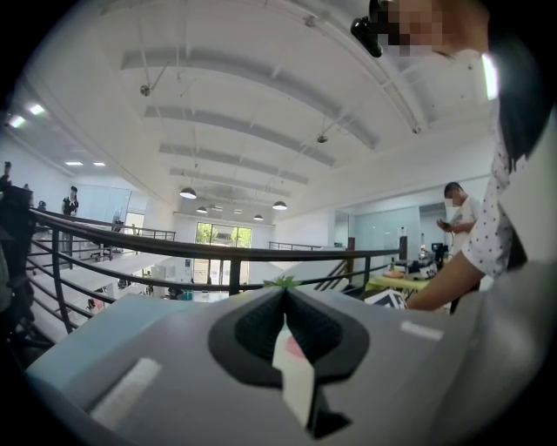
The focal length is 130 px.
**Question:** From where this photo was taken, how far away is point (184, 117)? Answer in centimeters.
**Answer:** 233.5 cm.

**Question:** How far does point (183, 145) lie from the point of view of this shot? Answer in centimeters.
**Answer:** 356.0 cm.

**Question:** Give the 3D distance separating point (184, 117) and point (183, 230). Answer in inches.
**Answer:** 231.1 in.

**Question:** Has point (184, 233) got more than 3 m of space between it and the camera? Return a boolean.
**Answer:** True

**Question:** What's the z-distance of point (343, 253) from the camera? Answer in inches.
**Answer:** 45.1 in.

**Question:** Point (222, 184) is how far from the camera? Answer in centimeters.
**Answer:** 570.7 cm.

